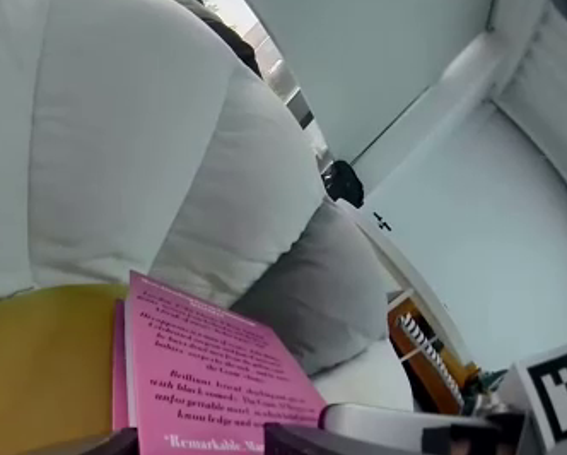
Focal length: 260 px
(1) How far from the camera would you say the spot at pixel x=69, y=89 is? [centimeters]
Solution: about 16.6 cm
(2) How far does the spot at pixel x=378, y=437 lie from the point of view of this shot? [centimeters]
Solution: about 11.7 cm
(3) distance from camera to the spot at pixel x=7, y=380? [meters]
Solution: about 0.068 m
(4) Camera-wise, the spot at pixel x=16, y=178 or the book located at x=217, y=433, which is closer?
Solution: the book located at x=217, y=433
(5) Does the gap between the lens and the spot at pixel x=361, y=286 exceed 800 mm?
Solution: no
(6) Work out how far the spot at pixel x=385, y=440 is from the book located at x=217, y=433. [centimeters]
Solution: about 9.7 cm
